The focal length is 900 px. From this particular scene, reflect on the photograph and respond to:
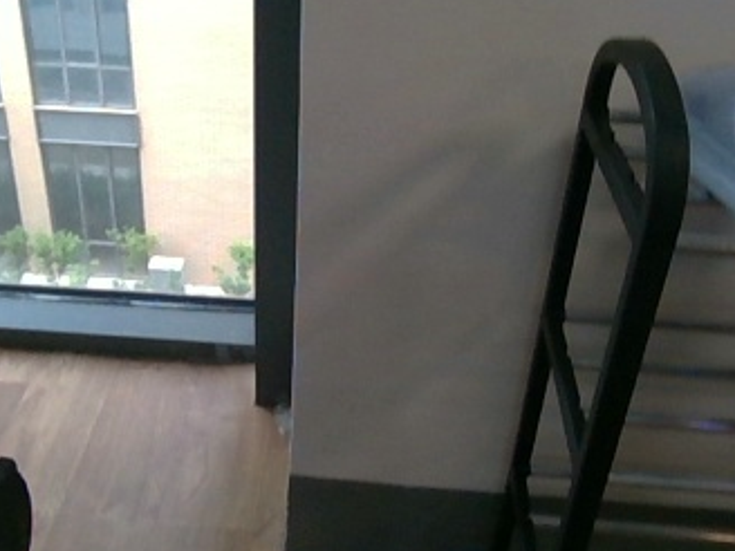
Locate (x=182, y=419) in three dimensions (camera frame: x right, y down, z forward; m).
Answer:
(-0.209, 0.164, 0.997)

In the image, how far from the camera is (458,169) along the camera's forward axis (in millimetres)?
575

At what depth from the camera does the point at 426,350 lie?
2.155 feet

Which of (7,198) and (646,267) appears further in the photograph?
(7,198)

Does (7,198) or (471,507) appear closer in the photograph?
(471,507)

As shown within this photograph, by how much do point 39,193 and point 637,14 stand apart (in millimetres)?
793

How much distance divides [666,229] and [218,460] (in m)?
0.664

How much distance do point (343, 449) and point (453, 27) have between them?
0.344 m

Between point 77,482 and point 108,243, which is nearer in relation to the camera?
point 77,482

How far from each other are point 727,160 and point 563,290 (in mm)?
168

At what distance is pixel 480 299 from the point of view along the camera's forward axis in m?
0.629

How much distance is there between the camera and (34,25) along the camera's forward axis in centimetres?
96.0

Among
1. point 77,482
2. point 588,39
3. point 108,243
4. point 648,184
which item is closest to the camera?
point 648,184

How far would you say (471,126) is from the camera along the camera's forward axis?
558mm

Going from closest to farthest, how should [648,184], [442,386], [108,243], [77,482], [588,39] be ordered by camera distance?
[648,184], [588,39], [442,386], [77,482], [108,243]

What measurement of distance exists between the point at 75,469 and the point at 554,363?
563mm

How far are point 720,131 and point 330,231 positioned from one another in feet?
0.821

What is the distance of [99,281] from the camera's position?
44.58 inches

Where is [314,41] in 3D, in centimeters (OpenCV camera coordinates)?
(-3.2, -13.9, 53.6)

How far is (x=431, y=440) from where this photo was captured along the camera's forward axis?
70.2 cm

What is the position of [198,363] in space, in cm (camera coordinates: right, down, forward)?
(-20.9, 10.9, 108.7)

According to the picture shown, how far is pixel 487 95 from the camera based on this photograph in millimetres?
547

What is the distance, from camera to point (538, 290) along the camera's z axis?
62.0 centimetres
